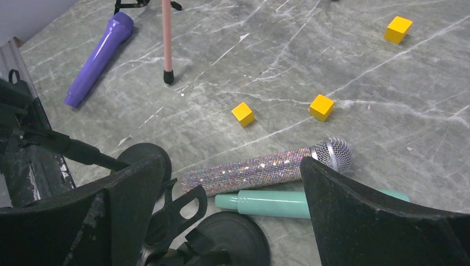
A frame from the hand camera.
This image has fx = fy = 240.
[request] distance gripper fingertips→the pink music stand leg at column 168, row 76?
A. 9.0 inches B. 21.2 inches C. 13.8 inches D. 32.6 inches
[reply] C.
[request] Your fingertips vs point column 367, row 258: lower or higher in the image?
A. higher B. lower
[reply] A.
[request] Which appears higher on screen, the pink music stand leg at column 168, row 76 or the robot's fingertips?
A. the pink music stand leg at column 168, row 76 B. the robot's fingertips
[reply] A.
